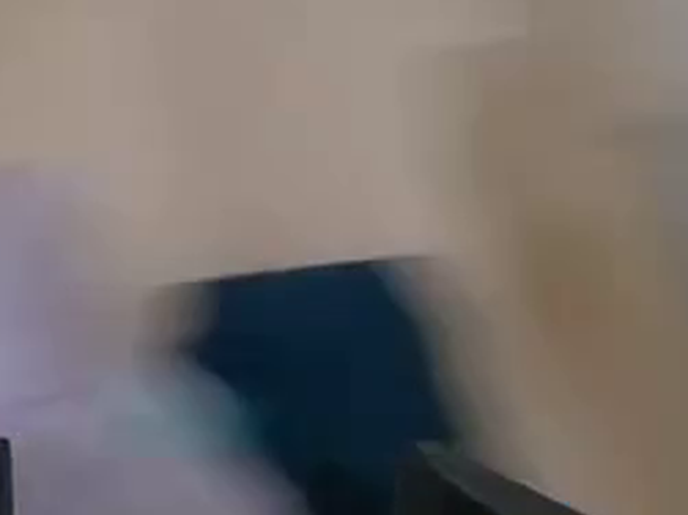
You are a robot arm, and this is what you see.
- the point at (135, 321) observed depth: 259 mm
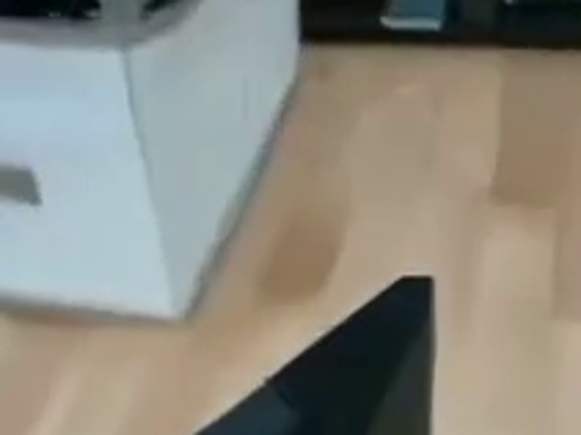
- the point at (491, 348) observed depth: 524 mm
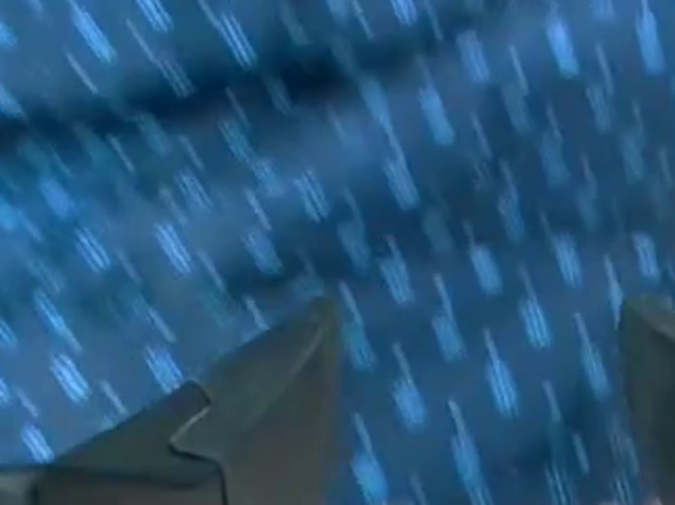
- the point at (646, 71) observed depth: 137 mm
